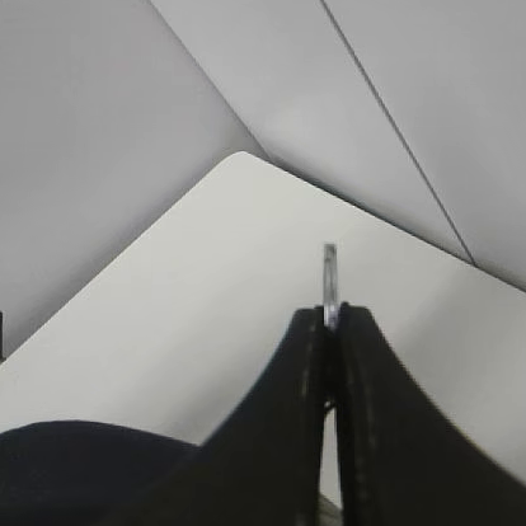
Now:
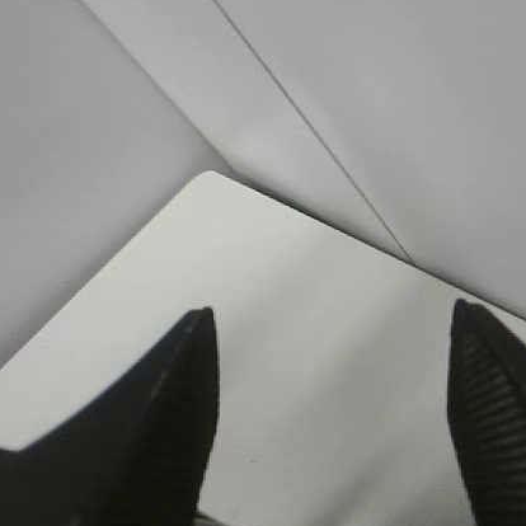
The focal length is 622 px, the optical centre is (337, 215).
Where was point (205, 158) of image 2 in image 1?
[235, 136]
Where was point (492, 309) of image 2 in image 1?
out of view
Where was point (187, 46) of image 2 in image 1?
[251, 28]
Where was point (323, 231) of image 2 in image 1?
[372, 222]
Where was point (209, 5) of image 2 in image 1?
out of view
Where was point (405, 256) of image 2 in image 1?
[463, 253]
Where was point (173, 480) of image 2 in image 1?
on the gripper
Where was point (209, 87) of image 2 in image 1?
[264, 69]
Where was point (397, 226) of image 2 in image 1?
[463, 225]
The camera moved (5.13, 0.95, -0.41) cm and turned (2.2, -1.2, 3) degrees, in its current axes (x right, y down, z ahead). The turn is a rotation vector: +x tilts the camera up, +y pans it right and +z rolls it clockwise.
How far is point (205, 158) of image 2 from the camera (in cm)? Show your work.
Match in image 1: (235, 136)
Lens distortion: small
Corrected for the turn = (235, 136) rotated by (-2.2, 1.2, -3) degrees = (245, 165)
Parallax in x = 245 − 205 = 40 px
Pixels from centre = 245 − 337 = -92 px
Depth = (focal length × move right − pixels from centre × move ahead) / parallax = (622 × 5.13 − (-92) × (-0.41)) / 40 = (3190.86 − 37.72) / 40 = 3153.14 / 40 = 78.8 cm
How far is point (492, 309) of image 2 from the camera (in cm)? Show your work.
Match in image 1: out of view, so can't triangulate
Depth ≈ 35.8 cm
